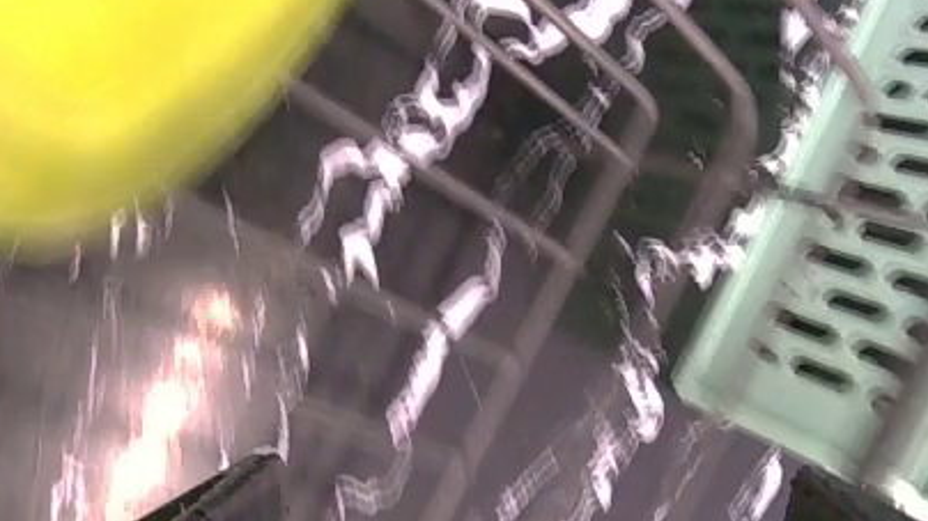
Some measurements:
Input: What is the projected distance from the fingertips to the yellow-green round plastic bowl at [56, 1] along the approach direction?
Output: About 1.8 cm
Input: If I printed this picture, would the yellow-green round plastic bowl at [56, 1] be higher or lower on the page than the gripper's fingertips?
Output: Higher
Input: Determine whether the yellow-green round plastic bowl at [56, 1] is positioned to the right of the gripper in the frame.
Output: No
